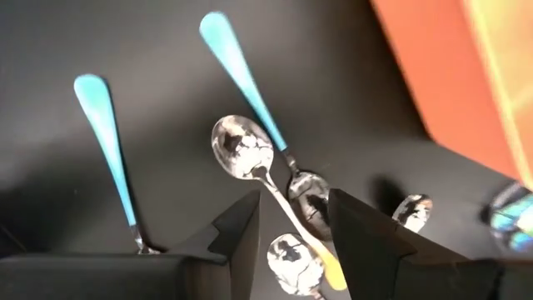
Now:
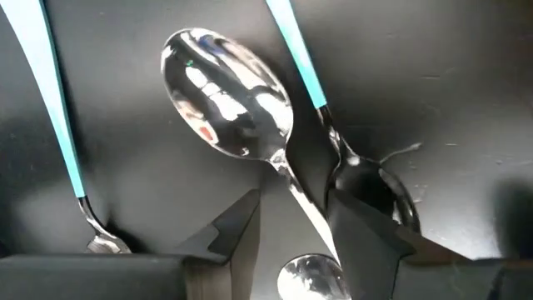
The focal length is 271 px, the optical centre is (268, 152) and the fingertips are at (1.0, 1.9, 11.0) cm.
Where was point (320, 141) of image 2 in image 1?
[283, 165]
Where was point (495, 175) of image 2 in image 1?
[369, 173]
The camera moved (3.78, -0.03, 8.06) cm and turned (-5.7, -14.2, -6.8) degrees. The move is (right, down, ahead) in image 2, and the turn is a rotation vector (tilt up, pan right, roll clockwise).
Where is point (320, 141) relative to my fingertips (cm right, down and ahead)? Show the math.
In image 1: (283, 165)
Lens distortion: small
With the camera's turn undone = (283, 165) rotated by (5.7, 14.2, 6.8) degrees = (353, 144)
Disparity in x = 353 − 320 = 33 px
Pixels from centre = 353 − 268 = 85 px
Depth = (focal length × move right − pixels from centre × move ahead) / disparity = (271 × 3.78 − 85 × 8.06) / 33 = (1024.38 − 685.1) / 33 = 339.28 / 33 = 10.3 cm
Right of the camera = (x − centre x) × depth / focal length = (320 − 268) × 10.3 / 271 = 2.0 cm
Down from the camera = (y − centre y) × depth / focal length = (141 − 152) × 10.3 / 271 = -0.4 cm
Offset = (right, down, depth) − fingertips = (2.0, -0.4, 10.3) − (1.0, 1.9, 11.0) = (1.0, -2.3, -0.7) cm
Between the fingers? no
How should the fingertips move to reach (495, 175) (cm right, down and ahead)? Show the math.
In image 1: (369, 173)
Lens distortion: small
With the camera's turn undone = (369, 173) rotated by (5.7, 14.2, 6.8) degrees = (452, 165)
Disparity in x = 452 − 495 = -43 px
Pixels from centre = 452 − 268 = 184 px
Depth = (focal length × move right − pixels from centre × move ahead) / disparity = (271 × 3.78 − 184 × 8.06) / (-43) = (1024.38 − 1483.04) / (-43) = -458.66 / (-43) = 10.7 cm
Right of the camera = (x − centre x) × depth / focal length = (495 − 268) × 10.7 / 271 = 9.0 cm
Down from the camera = (y − centre y) × depth / focal length = (175 − 152) × 10.7 / 271 = 0.9 cm
Offset = (right, down, depth) − fingertips = (9.0, 0.9, 10.7) − (1.0, 1.9, 11.0) = (8.0, -1.0, -0.3) cm
Between the fingers? no
